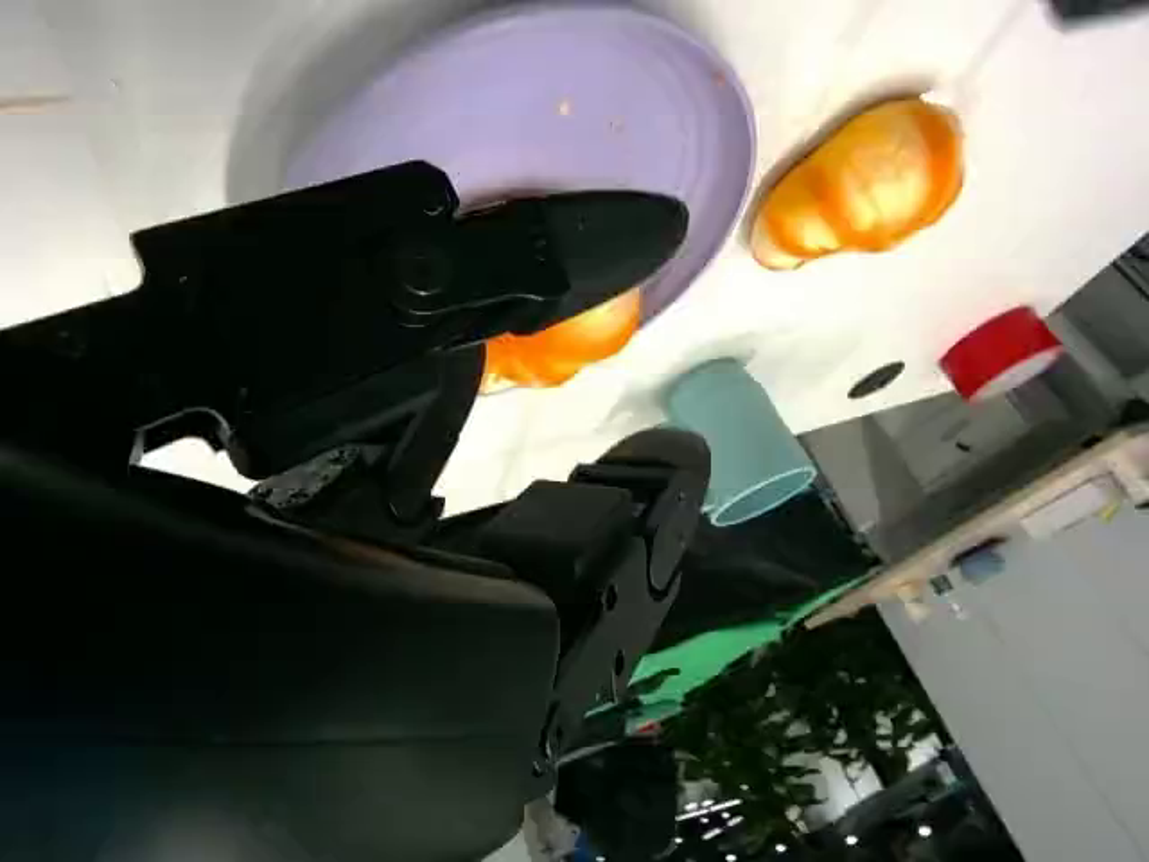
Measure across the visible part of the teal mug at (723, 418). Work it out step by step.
Physical size ≈ 11.3 cm
Opposite edges: (698, 366), (769, 509)
Size in pixels = sqrt((769 - 698)^2 + (509 - 366)^2) = 160 px
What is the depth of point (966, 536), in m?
1.726
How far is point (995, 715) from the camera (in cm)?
212.5
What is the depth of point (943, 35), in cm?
29.7
